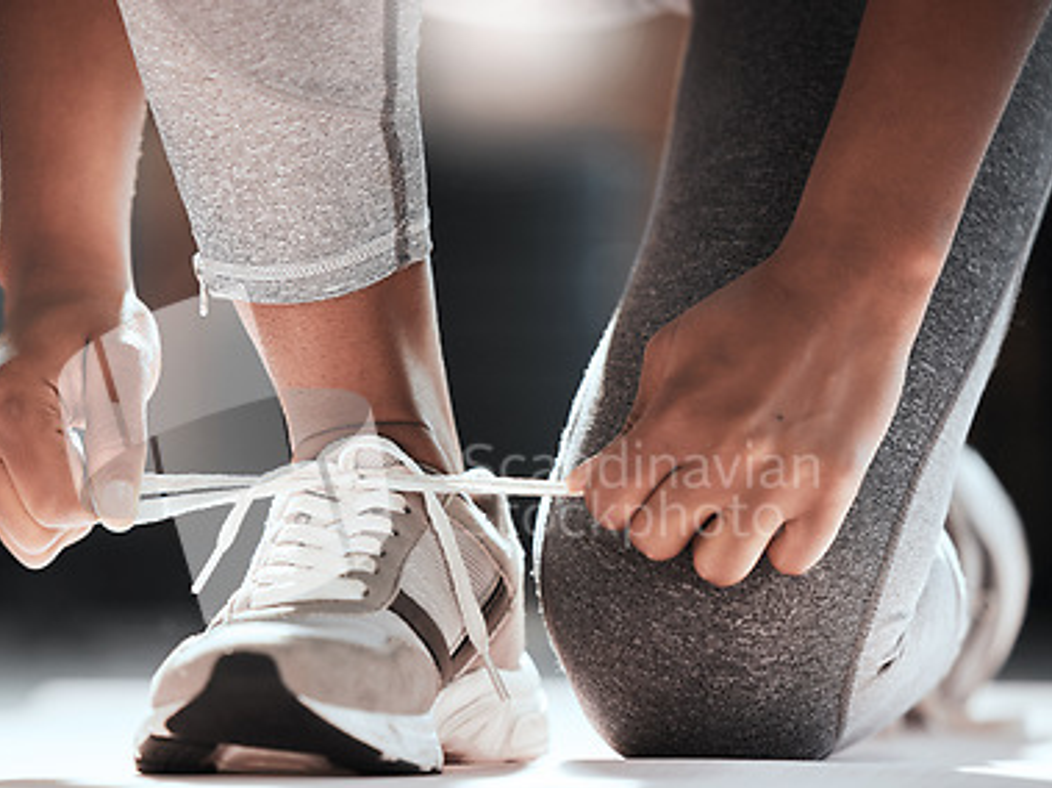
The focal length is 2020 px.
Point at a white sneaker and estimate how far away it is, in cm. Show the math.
Pixel: (353, 625)
Edge pixels: (154, 686), (523, 575)
Span in the image = √((523 − 154)² + (686 − 575)²) = 385 px
Physical span ≈ 16.0 cm
Depth = focal length × physical span / span in the image = 2020 × 16.0 / 385 = 83.9 cm
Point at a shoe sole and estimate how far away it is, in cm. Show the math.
Pixel: (340, 733)
Edge pixels: (142, 736), (545, 722)
Span in the image = √((545 − 142)² + (736 − 722)²) = 403 px
Physical span ≈ 15.7 cm
Depth = focal length × physical span / span in the image = 2020 × 15.7 / 403 = 78.7 cm
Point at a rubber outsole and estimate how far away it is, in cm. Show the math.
Pixel: (253, 725)
Edge pixels: (151, 733), (434, 769)
Span in the image = √((434 − 151)² + (769 − 733)²) = 285 px
Physical span ≈ 11.0 cm
Depth = focal length × physical span / span in the image = 2020 × 11.0 / 285 = 78.0 cm
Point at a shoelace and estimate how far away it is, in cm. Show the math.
Pixel: (342, 486)
Edge pixels: (142, 486), (570, 492)
Span in the image = √((570 − 142)² + (492 − 486)²) = 428 px
Physical span ≈ 18.3 cm
Depth = focal length × physical span / span in the image = 2020 × 18.3 / 428 = 86.4 cm
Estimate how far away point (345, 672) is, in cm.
77.6
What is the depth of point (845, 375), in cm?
81.9
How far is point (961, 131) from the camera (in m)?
0.812
